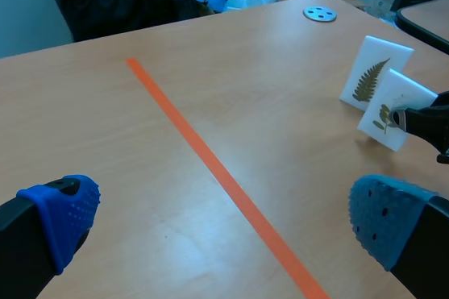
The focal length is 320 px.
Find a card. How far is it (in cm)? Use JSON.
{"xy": [398, 92], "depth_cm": 38.4}
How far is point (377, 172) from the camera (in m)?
0.415
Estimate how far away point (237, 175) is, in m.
0.399
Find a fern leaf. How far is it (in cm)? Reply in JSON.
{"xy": [363, 92], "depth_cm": 48.6}
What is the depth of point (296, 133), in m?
0.454
